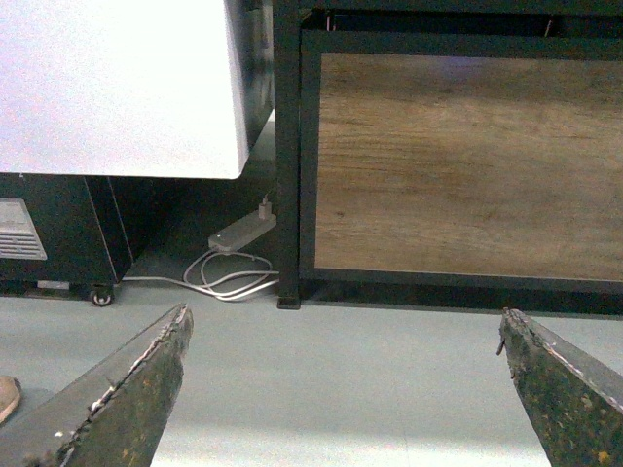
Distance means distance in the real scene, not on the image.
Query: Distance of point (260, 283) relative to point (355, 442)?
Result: ~42.8 cm
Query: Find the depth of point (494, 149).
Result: ~65.2 cm
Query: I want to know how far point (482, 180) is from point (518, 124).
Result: ~10.7 cm
